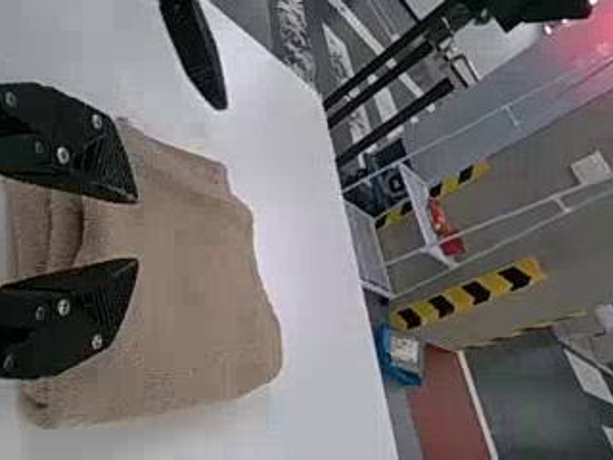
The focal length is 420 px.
**What's the range from the camera to the spot at (351,104)? Give it in meters.**
2.43 meters

**What's the camera depth reading for the spot at (54,69)? Give it in meters.**
0.36 meters

**Where along the depth axis is the spot at (416,332), counting from the camera? Give it in meters.**
2.42 meters

